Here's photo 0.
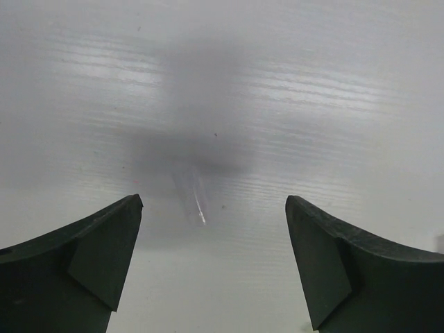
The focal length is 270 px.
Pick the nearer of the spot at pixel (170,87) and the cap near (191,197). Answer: the spot at pixel (170,87)
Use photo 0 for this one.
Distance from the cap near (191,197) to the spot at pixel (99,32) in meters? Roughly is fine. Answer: roughly 0.11 metres
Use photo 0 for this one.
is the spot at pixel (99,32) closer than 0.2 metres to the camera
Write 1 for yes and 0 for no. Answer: 1
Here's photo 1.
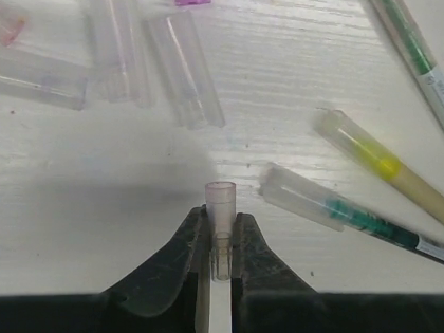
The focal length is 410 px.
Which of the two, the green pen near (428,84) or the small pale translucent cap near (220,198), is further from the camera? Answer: the green pen
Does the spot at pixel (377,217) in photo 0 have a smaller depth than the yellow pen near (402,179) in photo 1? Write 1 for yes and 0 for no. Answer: 0
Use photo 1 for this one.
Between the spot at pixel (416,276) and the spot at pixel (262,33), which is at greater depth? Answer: the spot at pixel (416,276)
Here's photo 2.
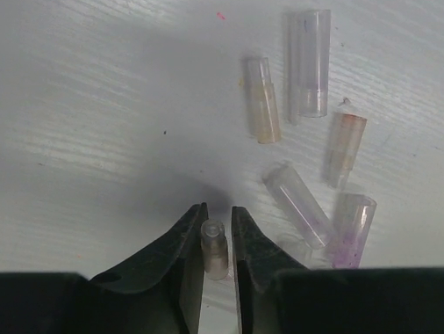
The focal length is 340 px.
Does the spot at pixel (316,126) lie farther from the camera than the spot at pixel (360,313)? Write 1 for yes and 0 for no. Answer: 1
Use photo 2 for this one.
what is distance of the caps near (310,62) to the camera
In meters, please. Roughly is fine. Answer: roughly 0.14 metres
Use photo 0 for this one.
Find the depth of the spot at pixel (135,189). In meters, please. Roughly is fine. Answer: roughly 0.18 metres
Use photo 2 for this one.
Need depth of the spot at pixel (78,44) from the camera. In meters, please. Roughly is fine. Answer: roughly 0.13 metres
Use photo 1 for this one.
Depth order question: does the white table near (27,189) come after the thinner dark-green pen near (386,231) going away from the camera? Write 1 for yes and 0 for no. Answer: 0
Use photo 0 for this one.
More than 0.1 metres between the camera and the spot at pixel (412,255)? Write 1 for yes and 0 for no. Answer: 0
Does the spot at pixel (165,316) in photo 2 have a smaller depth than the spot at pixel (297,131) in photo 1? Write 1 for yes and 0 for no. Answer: 1
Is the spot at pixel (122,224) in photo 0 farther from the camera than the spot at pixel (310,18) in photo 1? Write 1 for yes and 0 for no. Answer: 0
